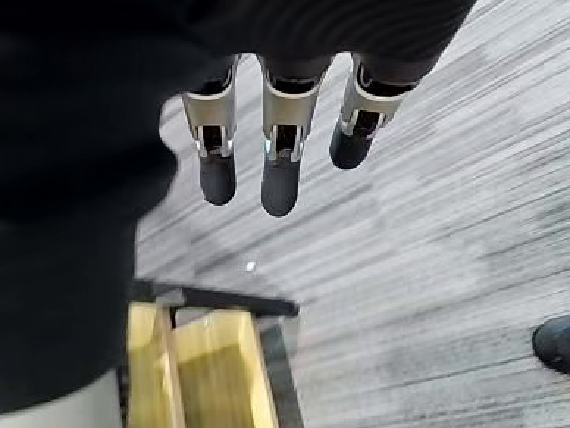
Is the spot at pixel (121, 281) less than 10 cm out from the lens? Reply YES or NO. -> YES
Now find how far the spot at pixel (112, 312) is from the spot at pixel (160, 163). -> 2.2 cm
Nearer to camera: the spot at pixel (350, 418), or the spot at pixel (112, 312)? -> the spot at pixel (112, 312)
which one is more distant the spot at pixel (420, 253) or the spot at pixel (160, 163) -> the spot at pixel (420, 253)
Report the depth value at the spot at pixel (241, 416). -> 62.8 cm
How far away does the spot at pixel (303, 381) sit from the point where this was shot? -> 71.2 cm
